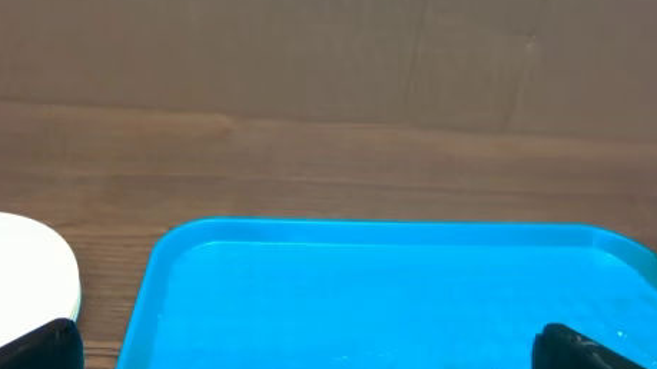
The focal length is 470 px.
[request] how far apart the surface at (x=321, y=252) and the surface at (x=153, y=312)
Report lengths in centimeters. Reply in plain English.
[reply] Estimated: 13.7 cm.
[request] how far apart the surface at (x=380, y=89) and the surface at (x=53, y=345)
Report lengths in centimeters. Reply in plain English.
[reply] Estimated: 55.8 cm.
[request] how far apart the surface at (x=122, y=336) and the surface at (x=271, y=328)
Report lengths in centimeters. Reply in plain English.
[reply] Estimated: 9.4 cm.
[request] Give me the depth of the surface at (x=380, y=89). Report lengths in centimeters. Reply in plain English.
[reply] It's roughly 60.7 cm from the lens.
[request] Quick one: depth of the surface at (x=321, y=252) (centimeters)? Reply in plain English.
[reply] It's roughly 37.6 cm from the lens.
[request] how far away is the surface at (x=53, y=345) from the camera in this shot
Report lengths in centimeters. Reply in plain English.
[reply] 8.3 cm, roughly.
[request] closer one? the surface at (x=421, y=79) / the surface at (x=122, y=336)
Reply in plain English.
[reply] The surface at (x=122, y=336), by the look of it.
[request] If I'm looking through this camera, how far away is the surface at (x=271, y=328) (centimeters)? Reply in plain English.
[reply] Roughly 30.3 cm.
